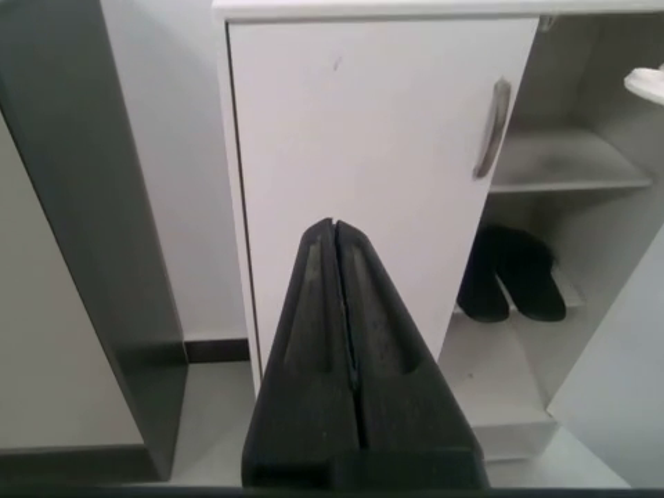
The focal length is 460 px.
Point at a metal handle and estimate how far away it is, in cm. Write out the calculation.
Pixel: (502, 85)
Edge pixels: (482, 178), (506, 81)
Size in the image = √((506 - 482)² + (178 - 81)²) = 100 px
Physical size ≈ 8.7 cm
Depth = focal length · physical size / size in the image = 460 · 8.7 / 100 = 40.0 cm
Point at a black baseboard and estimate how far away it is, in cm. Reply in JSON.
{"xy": [230, 350], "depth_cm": 97.8}
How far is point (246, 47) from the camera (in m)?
0.34
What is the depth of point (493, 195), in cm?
76.2
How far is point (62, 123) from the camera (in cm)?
44.8
